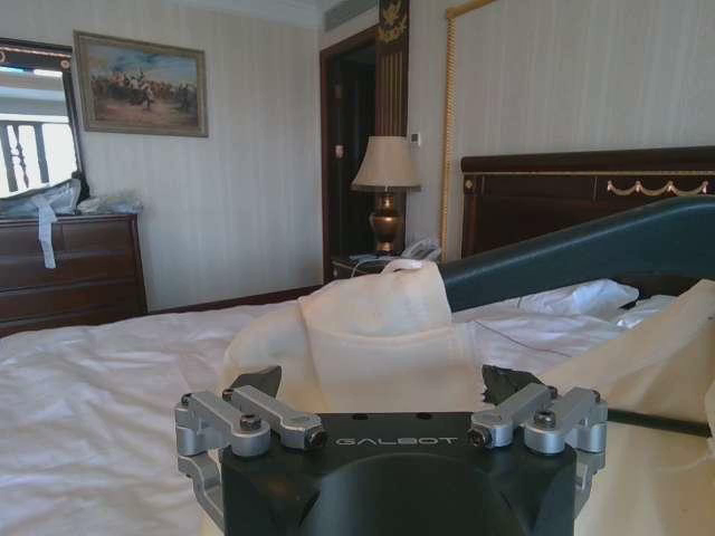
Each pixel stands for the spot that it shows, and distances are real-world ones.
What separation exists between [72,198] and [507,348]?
264.4cm

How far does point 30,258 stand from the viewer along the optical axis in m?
2.49

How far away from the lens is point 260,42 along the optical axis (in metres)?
3.43

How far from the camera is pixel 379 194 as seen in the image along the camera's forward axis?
9.173 ft

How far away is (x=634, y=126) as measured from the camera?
173.8cm

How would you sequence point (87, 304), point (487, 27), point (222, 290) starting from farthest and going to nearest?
point (222, 290) > point (87, 304) > point (487, 27)

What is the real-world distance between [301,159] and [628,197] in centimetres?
268.9

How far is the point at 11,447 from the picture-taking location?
0.81 metres

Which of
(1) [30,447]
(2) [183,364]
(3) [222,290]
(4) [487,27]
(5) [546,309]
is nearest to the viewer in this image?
(1) [30,447]

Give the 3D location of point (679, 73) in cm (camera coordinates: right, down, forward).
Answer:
(116.6, -73.3, 159.1)

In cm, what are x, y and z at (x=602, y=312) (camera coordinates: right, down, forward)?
(91.7, 14.4, 165.2)

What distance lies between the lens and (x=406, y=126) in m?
2.88

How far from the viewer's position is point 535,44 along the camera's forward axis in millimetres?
2045

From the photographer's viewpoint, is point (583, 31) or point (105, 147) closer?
point (583, 31)

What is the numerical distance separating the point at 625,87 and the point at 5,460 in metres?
2.23

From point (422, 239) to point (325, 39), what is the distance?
77.17 inches

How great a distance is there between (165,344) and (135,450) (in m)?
0.54

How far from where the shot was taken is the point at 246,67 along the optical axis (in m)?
3.41

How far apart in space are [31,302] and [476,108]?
9.032 feet

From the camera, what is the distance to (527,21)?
2064mm

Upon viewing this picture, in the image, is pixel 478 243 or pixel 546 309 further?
pixel 478 243

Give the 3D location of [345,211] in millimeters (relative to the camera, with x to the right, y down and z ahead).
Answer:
(-123, -551, 3888)

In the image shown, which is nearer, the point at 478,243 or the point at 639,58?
the point at 639,58
